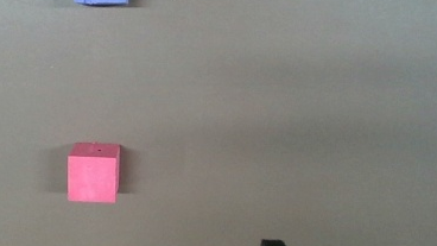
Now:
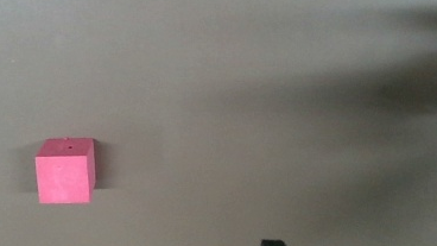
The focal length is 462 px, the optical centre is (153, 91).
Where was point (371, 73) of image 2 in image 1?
[379, 99]
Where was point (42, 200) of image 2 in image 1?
[70, 197]
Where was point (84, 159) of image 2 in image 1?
[114, 161]
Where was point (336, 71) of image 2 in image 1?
[348, 96]
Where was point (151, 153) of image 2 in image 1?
[172, 162]
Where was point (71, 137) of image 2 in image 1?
[100, 142]
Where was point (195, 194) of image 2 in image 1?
[211, 203]
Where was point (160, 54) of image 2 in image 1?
[188, 69]
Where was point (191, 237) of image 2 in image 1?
[205, 245]
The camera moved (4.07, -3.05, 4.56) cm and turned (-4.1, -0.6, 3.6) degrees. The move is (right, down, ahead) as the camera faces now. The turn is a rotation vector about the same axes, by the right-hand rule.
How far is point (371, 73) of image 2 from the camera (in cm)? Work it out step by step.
Same point in image 1: (379, 99)
Lens distortion: small
With the camera's turn undone = (379, 99) rotated by (4.1, 0.6, -3.6) degrees = (385, 51)
Parallax in y = 51 − 73 = -22 px
Pixels from centre = 51 − 91 = -40 px
Depth = (focal length × move down − pixels from centre × move ahead) / parallax = (462 × (-3.05) − (-40) × 4.56) / (-22) = (-1409.1 − (-182.4)) / (-22) = -1226.7 / (-22) = 55.8 cm
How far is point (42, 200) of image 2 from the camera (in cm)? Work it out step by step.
Same point in image 1: (70, 197)
Lens distortion: small
With the camera's turn undone = (70, 197) rotated by (4.1, 0.6, -3.6) degrees = (82, 167)
Parallax in x = 82 − 42 = 40 px
Pixels from centre = 82 − 153 = -71 px
Depth = (focal length × move right − pixels from centre × move ahead) / parallax = (462 × 4.07 − (-71) × 4.56) / 40 = (1880.34 − (-323.76)) / 40 = 2204.1 / 40 = 55.1 cm
